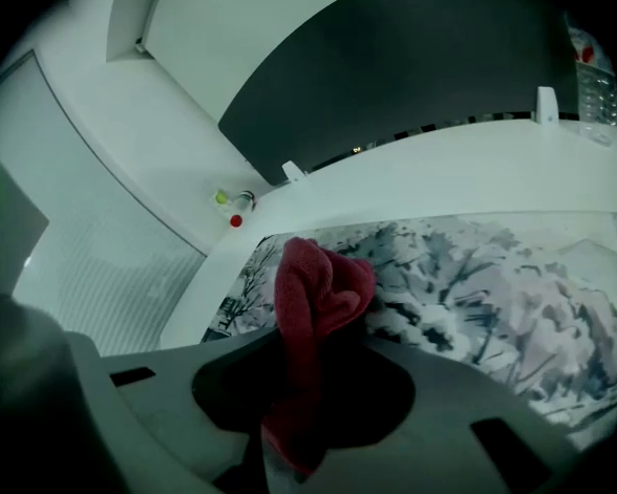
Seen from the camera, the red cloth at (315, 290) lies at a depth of 0.096 m.
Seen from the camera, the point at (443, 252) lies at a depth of 0.097 m.
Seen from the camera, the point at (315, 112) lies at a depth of 0.244 m.
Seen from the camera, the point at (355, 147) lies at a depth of 0.277 m.
